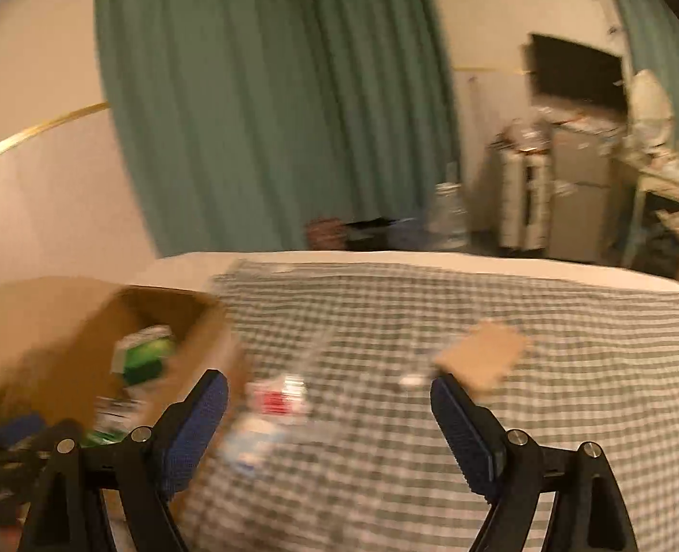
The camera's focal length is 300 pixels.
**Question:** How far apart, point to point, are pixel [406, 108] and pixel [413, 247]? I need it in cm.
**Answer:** Roughly 99.7 cm

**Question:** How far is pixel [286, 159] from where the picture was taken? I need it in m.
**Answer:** Roughly 1.482 m

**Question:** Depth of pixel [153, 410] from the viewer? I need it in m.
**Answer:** Roughly 0.205 m

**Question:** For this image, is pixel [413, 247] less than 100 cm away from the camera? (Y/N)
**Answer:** N

